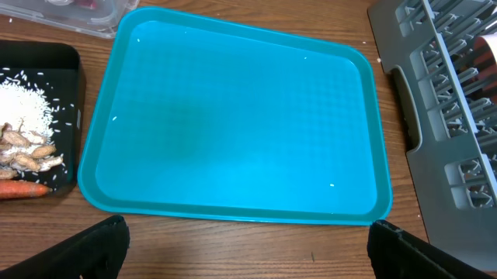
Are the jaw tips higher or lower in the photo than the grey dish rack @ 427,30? The jaw tips are lower in the photo.
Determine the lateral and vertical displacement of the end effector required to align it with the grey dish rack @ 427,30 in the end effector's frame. Move the gripper 27.5 cm to the right and 5.5 cm up.
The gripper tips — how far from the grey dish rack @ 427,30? 44.9 cm.
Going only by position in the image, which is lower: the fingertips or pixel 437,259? Pixel 437,259 is lower in the image.
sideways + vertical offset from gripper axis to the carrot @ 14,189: The in-plane displacement from the gripper axis to the carrot @ 14,189 amounts to 23.7 cm to the left and 8.4 cm down.
